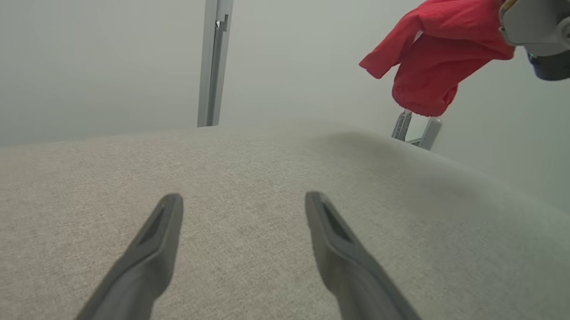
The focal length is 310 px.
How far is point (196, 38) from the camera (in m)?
0.661
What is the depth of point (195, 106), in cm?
73.6
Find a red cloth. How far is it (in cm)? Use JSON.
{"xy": [457, 20], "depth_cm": 31.7}
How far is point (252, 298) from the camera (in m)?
0.161
